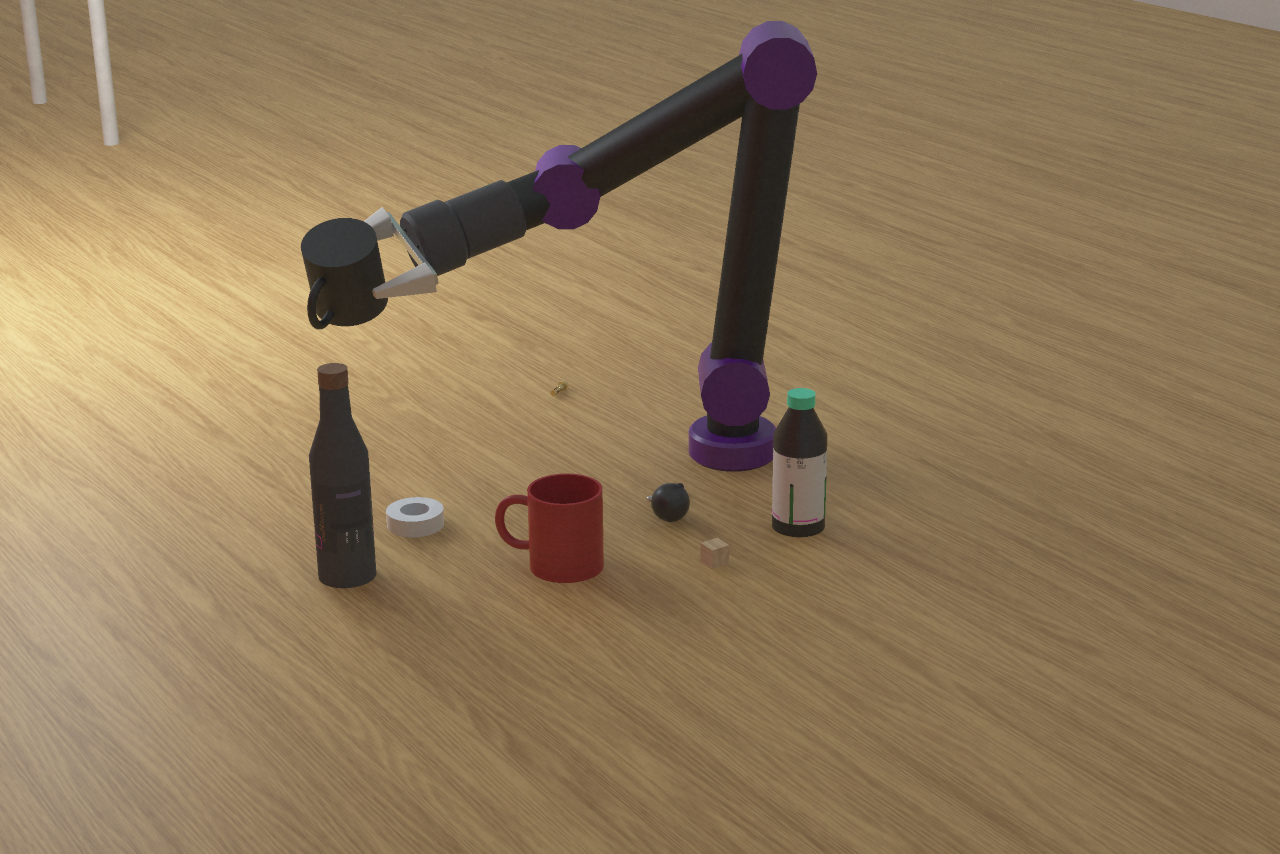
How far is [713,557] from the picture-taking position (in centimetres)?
212.6

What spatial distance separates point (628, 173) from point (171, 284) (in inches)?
37.31

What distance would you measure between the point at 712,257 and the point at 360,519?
1132 millimetres

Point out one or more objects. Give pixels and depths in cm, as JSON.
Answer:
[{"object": "mug", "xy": [560, 527], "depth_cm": 207.9}, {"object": "cube", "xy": [714, 553], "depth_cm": 212.5}]

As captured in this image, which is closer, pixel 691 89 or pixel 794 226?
pixel 691 89

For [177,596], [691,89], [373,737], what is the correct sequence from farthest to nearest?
[691,89] > [177,596] > [373,737]

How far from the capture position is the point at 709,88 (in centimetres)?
223.6

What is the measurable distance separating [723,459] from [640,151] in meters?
0.364

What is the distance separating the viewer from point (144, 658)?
196.7 cm

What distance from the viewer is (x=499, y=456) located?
7.883ft

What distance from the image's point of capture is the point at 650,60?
429.1cm

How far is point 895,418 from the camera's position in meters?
2.498

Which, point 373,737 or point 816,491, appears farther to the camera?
point 816,491

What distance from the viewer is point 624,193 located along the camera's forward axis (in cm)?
339.4

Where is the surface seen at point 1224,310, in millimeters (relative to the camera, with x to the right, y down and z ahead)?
(814, -162, 2843)

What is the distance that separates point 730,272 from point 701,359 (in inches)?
5.32

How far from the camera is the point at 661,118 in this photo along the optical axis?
89.47 inches

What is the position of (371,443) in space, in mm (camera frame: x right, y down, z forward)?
(-321, 20, 2442)
